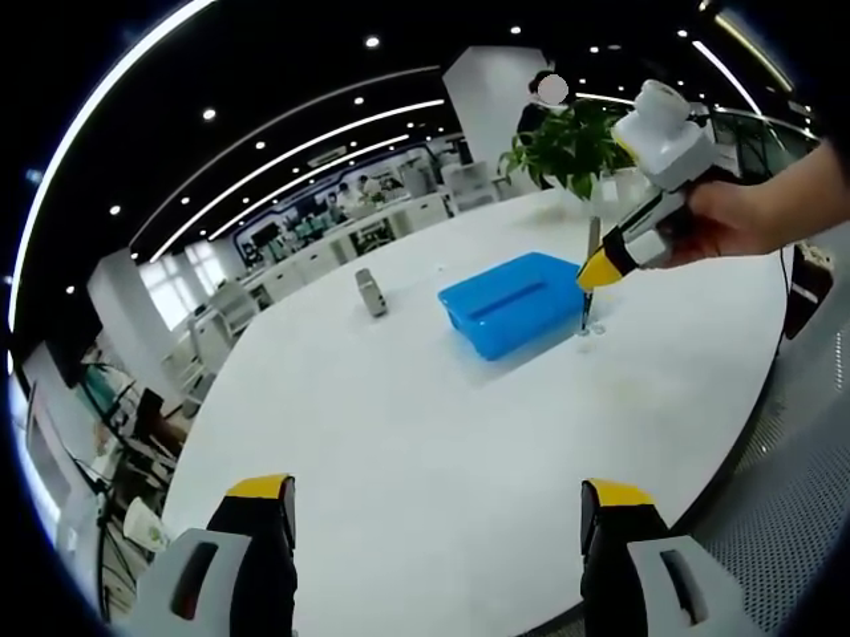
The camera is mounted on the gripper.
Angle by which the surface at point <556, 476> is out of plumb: 90°
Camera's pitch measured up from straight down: 63°
